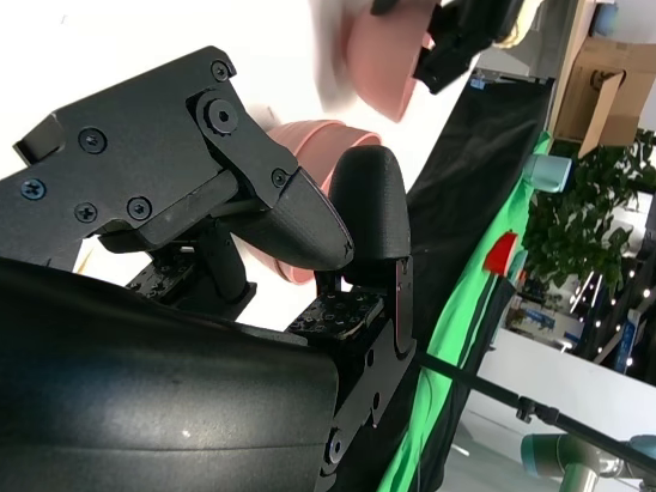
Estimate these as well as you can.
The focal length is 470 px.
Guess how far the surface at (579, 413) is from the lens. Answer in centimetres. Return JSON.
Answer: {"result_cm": 156.5}
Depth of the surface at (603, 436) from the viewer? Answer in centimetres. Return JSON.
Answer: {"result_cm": 89.7}
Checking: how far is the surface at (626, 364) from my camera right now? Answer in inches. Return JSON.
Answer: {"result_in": 157.6}
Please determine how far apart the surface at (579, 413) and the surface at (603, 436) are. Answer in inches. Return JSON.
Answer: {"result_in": 30.2}
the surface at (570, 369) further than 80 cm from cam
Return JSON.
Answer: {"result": true}
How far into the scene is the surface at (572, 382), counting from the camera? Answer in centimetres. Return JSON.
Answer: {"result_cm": 162.1}
